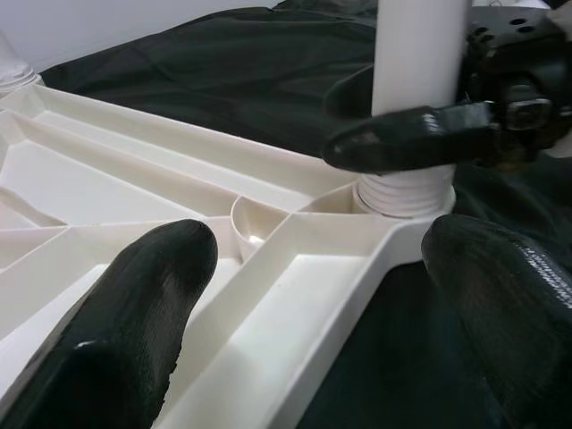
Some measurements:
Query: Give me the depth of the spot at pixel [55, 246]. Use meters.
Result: 0.179 meters
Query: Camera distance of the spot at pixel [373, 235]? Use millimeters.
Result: 166 millimeters
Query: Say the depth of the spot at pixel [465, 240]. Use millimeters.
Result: 82 millimeters
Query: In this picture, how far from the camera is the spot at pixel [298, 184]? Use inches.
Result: 8.5 inches
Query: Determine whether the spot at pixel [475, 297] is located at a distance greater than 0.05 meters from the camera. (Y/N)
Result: Y
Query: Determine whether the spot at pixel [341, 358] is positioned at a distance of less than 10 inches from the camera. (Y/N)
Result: Y
